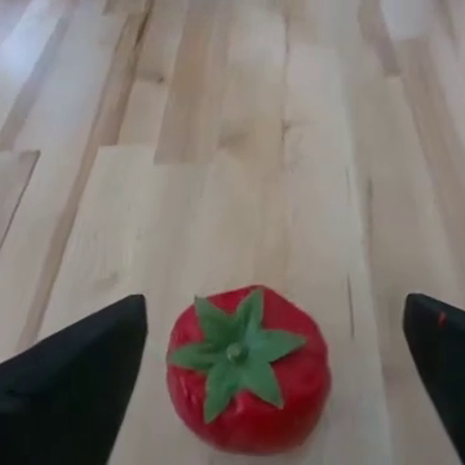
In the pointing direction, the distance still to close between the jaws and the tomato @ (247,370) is 0.9 inches.
